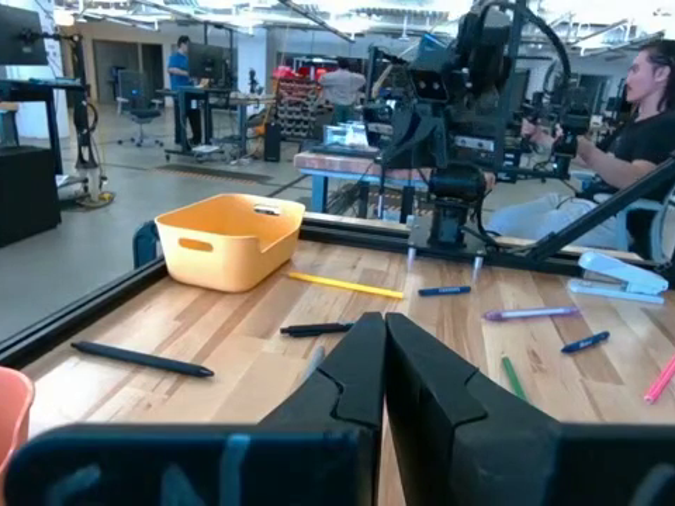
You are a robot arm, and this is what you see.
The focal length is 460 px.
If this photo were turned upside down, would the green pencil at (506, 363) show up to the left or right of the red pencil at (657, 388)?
right
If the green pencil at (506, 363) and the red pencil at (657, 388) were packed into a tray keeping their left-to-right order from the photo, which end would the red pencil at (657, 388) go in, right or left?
right
